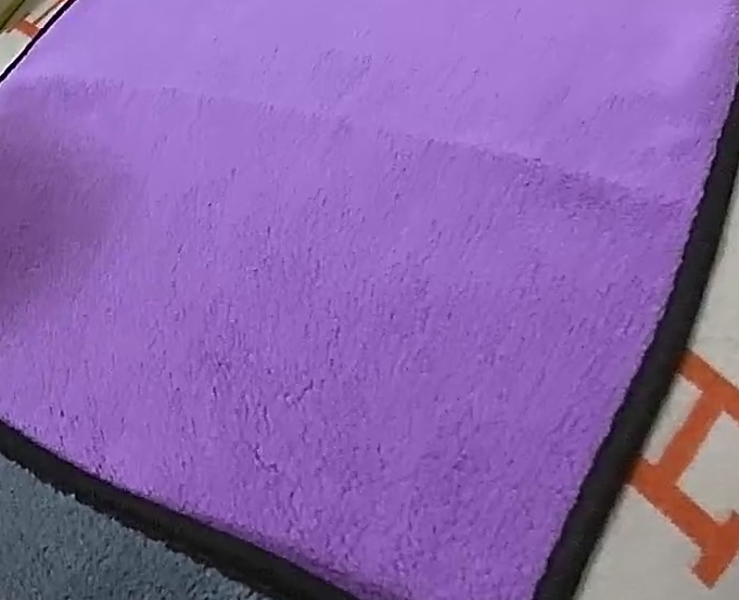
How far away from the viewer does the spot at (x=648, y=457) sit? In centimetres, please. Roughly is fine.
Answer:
13 cm
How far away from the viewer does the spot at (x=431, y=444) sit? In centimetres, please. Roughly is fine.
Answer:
14 cm
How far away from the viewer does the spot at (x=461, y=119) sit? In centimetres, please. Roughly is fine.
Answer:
18 cm
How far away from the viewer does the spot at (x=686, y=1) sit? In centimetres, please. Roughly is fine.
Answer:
19 cm
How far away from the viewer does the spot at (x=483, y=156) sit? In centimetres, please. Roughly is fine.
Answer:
18 cm
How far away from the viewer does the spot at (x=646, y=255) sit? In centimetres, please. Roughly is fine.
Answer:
15 cm
